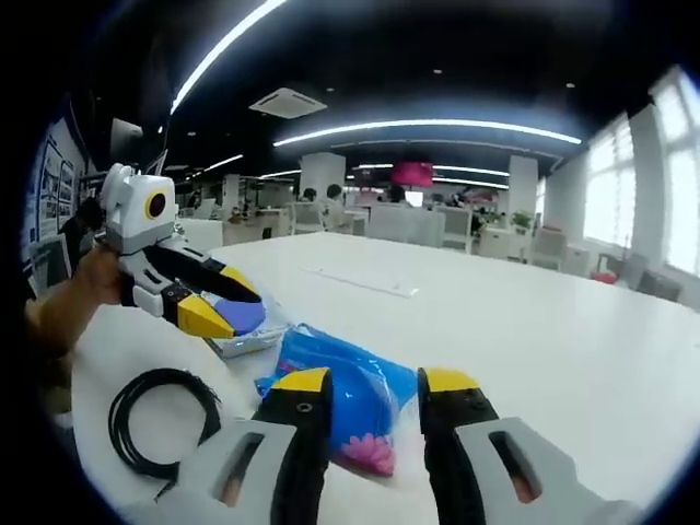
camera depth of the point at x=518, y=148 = 3.85 meters
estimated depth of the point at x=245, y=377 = 0.19 meters
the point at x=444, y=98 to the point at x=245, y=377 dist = 3.67 meters
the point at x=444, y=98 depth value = 2.59 meters
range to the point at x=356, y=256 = 0.72 meters
